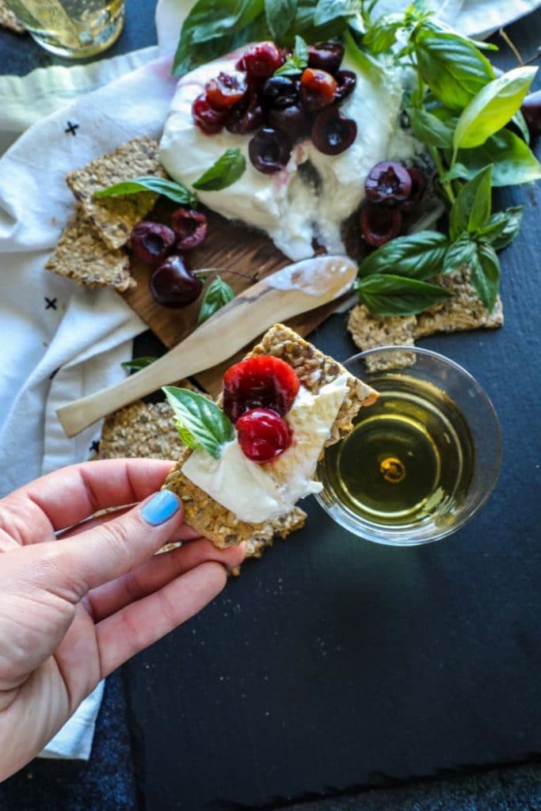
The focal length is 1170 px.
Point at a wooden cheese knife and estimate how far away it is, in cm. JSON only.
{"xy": [222, 333], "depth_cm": 51.9}
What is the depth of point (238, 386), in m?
0.433
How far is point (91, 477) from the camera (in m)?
0.497
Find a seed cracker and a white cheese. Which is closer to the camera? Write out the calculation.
Seed cracker: pixel (313, 380), depth ≈ 44.2 cm
White cheese: pixel (289, 186), depth ≈ 52.9 cm
Comparison: 44.2 < 52.9
Closer to the camera: seed cracker
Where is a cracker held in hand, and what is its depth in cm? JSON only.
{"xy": [283, 464], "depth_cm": 43.6}
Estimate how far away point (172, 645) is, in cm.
52.2
